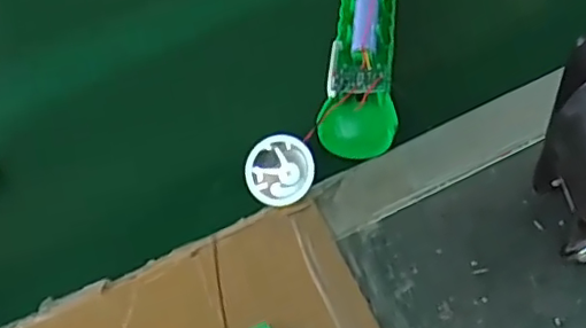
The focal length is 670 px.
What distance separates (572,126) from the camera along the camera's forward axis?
327mm

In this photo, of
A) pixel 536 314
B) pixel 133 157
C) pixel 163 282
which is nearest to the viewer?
pixel 536 314

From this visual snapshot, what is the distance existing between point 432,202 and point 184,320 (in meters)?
0.166

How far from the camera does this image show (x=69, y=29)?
0.724 meters

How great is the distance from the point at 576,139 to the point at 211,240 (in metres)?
0.223

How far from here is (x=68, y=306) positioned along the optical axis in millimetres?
416

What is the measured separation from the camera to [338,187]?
427 mm

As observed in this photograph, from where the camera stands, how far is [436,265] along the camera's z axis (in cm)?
39.3

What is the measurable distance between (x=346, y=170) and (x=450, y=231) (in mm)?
78

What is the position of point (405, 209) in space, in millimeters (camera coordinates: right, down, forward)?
(69, 28, 410)

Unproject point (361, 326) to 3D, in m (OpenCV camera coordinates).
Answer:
(0.038, 0.091, 0.375)

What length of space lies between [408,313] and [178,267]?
143mm

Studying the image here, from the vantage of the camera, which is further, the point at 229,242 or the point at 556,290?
the point at 229,242

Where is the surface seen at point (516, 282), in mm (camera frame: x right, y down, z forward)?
(128, 68, 380)

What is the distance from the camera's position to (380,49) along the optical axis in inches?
17.76

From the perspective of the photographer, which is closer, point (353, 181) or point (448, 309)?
point (448, 309)

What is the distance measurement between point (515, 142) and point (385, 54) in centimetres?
10.4

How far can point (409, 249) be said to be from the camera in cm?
40.2

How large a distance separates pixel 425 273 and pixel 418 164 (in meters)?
0.070

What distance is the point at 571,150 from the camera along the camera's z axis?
0.333 meters

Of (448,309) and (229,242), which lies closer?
(448,309)

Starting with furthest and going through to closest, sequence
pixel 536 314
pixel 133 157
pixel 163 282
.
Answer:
1. pixel 133 157
2. pixel 163 282
3. pixel 536 314

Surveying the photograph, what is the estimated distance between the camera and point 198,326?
401 mm
